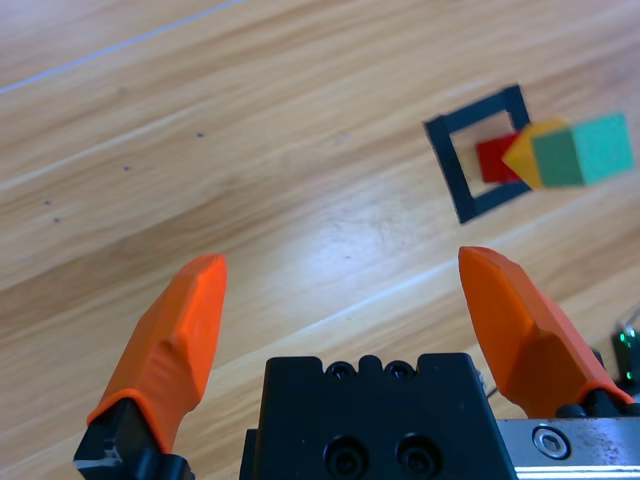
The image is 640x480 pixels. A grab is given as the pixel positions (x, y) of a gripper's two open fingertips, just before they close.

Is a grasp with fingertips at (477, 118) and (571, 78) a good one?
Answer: No

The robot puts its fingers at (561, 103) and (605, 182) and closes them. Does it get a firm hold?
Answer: Yes

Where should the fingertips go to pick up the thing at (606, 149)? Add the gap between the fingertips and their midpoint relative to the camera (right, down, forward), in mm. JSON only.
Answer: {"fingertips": [[546, 101], [593, 199]], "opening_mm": 83, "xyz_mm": [185, -67, 287]}

